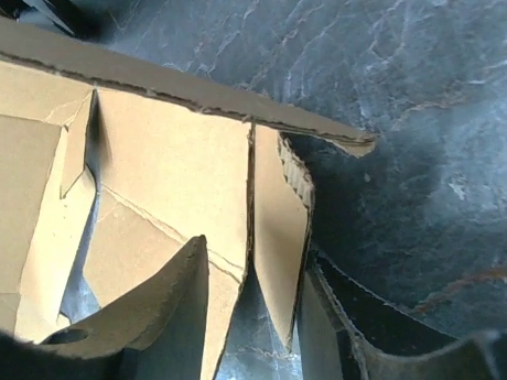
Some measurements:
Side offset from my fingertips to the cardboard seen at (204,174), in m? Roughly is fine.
Maybe 0.02m to the left.
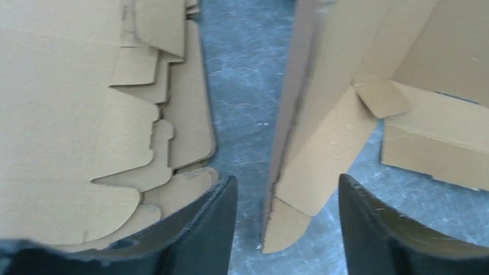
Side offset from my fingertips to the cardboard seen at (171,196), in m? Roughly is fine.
Maybe 0.10m to the left.
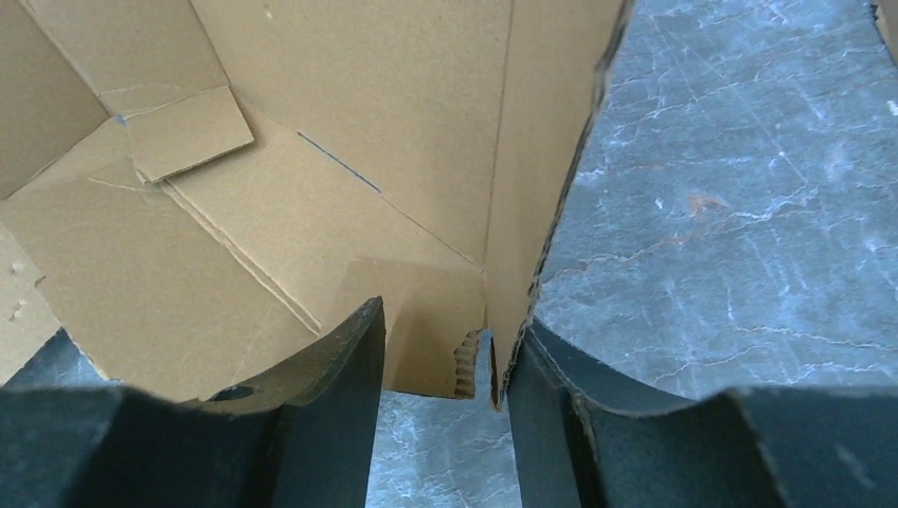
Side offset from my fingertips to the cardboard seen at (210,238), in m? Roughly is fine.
Maybe 0.10m to the left.
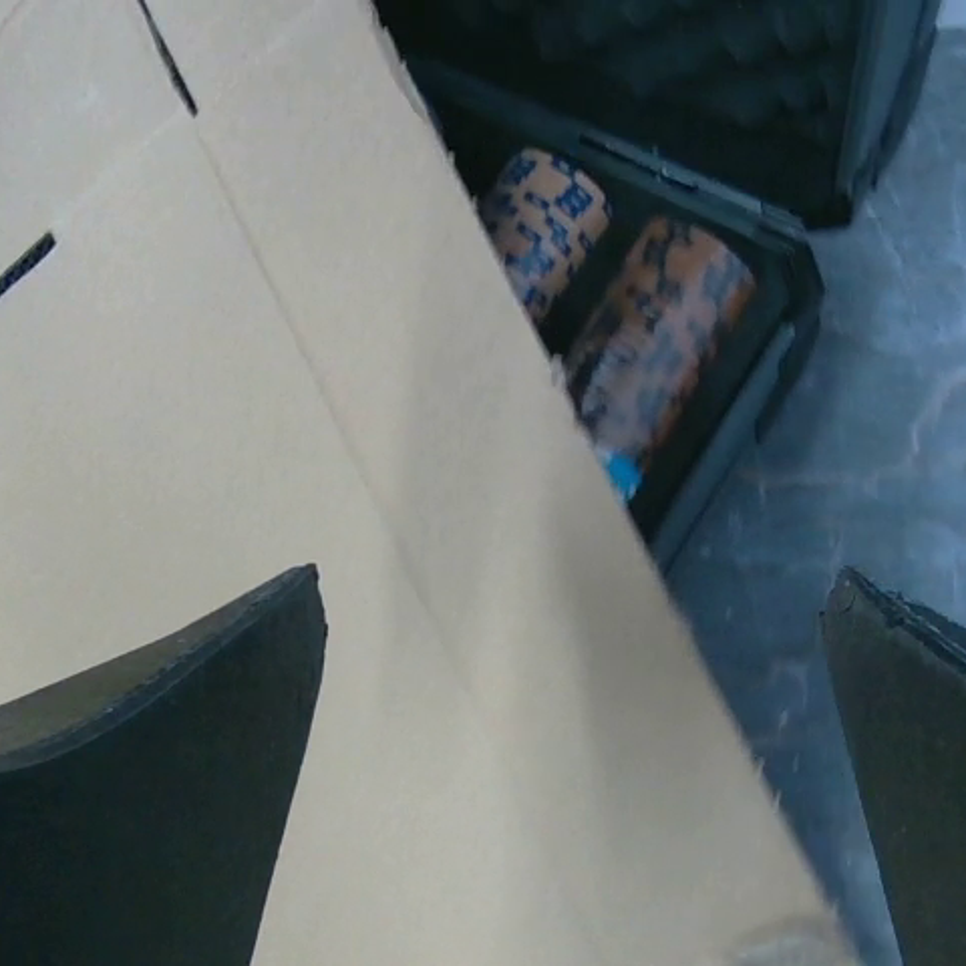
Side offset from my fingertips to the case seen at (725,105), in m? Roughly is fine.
Maybe 0.04m to the right.
